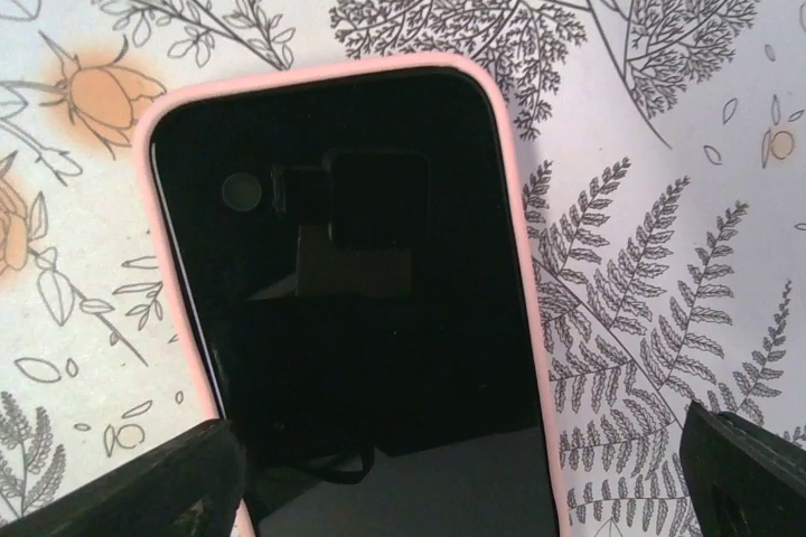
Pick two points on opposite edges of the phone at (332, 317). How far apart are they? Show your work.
Real size ≈ 7.6 cm
Endpoints: (179, 340), (533, 287)
Apparent size = √((533 - 179)² + (340 - 287)²) = 358 px
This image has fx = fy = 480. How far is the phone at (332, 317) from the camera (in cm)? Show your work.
Depth = focal length · real size / apparent size = 480 · 7.6 / 358 = 10.2 cm
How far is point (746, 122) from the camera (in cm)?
12.7
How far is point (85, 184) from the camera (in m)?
0.100
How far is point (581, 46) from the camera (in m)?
0.116
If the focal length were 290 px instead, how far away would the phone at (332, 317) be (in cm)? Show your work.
Depth = focal length · real size / apparent size = 290 · 7.6 / 358 = 6.2 cm
